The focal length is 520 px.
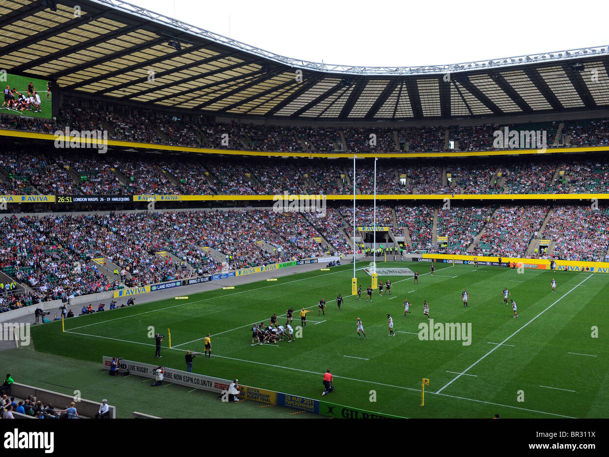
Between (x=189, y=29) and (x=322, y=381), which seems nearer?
(x=322, y=381)

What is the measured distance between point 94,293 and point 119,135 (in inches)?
879

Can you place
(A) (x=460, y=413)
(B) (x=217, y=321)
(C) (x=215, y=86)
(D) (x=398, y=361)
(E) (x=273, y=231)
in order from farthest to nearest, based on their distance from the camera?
(E) (x=273, y=231), (C) (x=215, y=86), (B) (x=217, y=321), (D) (x=398, y=361), (A) (x=460, y=413)

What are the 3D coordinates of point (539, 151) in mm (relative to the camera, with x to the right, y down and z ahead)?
(32017, -10531, 71228)

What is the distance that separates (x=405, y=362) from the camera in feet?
84.5

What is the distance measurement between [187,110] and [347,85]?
2234 centimetres

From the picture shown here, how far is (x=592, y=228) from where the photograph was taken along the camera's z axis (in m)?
65.4

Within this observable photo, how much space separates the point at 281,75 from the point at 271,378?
140ft

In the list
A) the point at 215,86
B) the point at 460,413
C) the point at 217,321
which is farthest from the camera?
the point at 215,86

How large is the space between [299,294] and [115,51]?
1025 inches

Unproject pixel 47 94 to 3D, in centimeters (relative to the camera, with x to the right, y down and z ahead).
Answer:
(-2505, -1306, 5052)

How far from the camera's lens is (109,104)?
61410mm

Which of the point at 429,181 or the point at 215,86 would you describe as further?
the point at 429,181

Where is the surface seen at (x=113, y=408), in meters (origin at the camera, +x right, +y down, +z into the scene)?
(-6.65, 6.24, 18.04)

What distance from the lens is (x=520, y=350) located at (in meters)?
27.7

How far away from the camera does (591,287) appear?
48.3 meters

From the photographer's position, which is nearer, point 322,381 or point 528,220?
point 322,381

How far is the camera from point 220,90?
61.4 meters

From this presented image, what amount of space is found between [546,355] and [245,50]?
35277 millimetres

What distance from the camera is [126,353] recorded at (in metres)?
28.1

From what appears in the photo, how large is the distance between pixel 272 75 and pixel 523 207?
132 feet

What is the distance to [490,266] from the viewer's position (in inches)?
2546

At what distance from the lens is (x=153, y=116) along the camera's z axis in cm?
6617
